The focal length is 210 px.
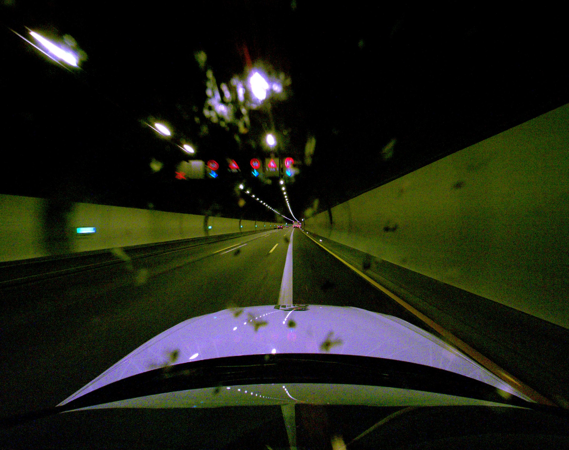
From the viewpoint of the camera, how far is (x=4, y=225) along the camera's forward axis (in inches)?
378

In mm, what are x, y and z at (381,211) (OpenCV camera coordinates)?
(4032, -516, 9242)

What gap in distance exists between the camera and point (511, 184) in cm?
372

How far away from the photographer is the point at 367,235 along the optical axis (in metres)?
10.9

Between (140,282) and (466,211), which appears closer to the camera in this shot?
(466,211)

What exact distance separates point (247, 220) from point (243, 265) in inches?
2005

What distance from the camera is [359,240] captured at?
1175cm

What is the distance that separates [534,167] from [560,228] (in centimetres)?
98

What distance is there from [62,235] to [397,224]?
1725 cm

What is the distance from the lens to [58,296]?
4.86m

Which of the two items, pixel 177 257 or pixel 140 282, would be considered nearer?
pixel 140 282

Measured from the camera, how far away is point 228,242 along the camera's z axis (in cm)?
2002

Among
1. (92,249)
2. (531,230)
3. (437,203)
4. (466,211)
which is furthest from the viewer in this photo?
(92,249)

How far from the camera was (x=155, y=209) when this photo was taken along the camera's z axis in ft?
64.9

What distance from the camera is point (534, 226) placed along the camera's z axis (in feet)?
11.1

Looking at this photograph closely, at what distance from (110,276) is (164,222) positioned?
16.1m

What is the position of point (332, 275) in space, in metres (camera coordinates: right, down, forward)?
(1.32, 1.53, 6.35)

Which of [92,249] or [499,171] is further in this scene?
[92,249]

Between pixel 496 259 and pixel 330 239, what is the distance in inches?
629

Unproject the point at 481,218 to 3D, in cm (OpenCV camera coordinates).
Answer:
(393, -11, 434)

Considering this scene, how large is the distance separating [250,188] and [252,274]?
30.9 meters

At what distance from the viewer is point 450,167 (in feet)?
16.5

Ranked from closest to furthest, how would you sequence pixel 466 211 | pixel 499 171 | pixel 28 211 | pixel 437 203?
pixel 499 171 < pixel 466 211 < pixel 437 203 < pixel 28 211
